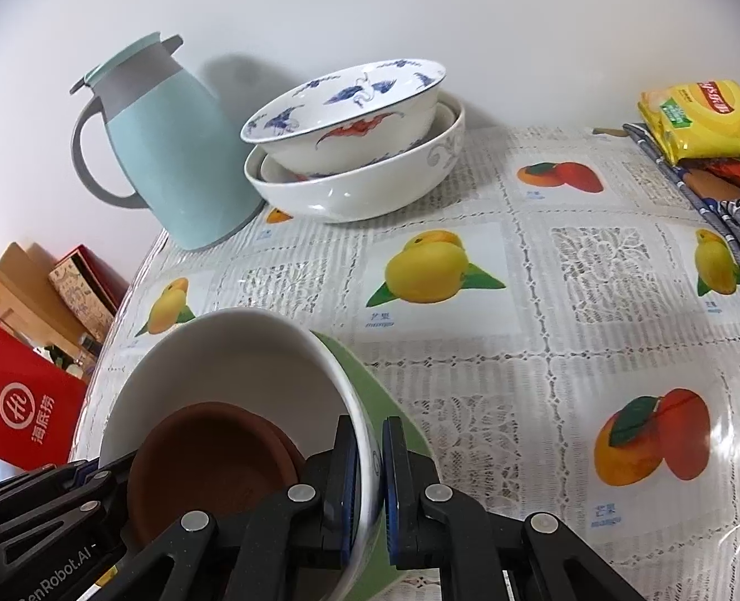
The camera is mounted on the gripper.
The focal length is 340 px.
Input: Camera distance of point (424, 306)? Roughly is fine. Don't use digits.
Output: two hundred eleven millimetres
Input: Camera distance of point (336, 247)? Roughly is fine. Don't use digits.
Output: two hundred seventy-two millimetres
Input: Camera distance of point (394, 207)? Roughly is fine. Don't use digits.
Output: two hundred forty-eight millimetres
